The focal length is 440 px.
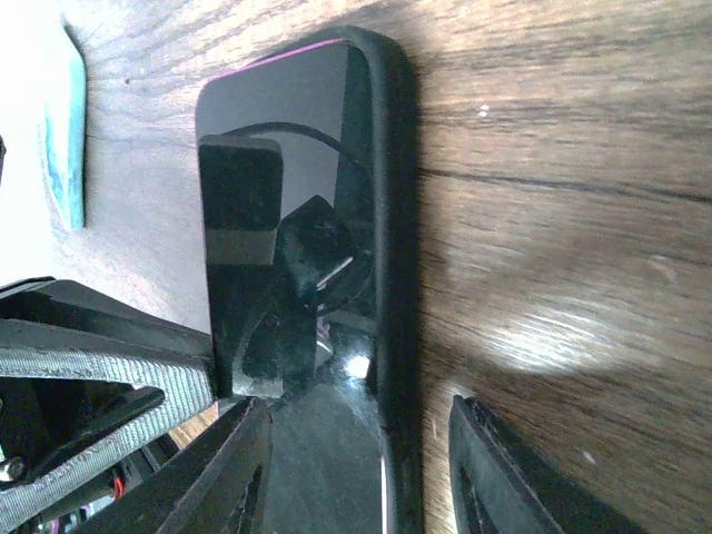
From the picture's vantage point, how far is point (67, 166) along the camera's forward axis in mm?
331

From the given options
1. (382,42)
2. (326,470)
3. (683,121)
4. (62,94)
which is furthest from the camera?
(62,94)

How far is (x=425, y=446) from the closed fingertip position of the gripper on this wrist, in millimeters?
23

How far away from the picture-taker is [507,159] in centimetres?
8.0

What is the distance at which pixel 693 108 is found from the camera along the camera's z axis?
5.9cm

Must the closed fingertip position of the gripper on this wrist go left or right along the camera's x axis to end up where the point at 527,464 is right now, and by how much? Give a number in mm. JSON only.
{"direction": "right", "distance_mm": 24}

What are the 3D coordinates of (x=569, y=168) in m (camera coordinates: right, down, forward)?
(0.036, -0.017, 0.073)

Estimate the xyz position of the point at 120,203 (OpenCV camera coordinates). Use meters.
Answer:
(-0.150, -0.041, 0.277)

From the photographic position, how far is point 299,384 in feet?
0.40

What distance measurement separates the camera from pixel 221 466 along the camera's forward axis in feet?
0.21

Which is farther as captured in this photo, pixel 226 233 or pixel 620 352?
pixel 226 233

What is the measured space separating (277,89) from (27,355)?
104 mm

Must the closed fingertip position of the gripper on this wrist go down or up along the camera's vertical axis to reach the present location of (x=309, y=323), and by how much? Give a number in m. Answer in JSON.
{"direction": "up", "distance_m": 0.020}

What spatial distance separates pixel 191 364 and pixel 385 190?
8.8 centimetres

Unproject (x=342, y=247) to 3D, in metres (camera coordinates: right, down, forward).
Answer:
(-0.003, -0.004, 0.101)

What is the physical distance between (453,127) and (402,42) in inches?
0.93

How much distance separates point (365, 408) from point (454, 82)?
0.245ft

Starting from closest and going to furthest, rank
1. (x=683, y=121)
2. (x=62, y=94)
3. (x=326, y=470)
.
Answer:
(x=683, y=121) < (x=326, y=470) < (x=62, y=94)

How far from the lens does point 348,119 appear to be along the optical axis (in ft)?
0.30

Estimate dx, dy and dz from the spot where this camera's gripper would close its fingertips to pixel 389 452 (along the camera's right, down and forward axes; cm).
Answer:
(0.7, 0.9, 0.6)

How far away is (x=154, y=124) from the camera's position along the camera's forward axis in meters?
0.21

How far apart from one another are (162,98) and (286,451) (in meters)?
0.16

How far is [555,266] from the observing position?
0.08 m

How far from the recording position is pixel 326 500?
0.12 meters

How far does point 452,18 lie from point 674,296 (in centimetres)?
6.4

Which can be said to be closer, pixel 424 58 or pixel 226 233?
pixel 424 58

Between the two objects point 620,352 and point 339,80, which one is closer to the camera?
point 620,352
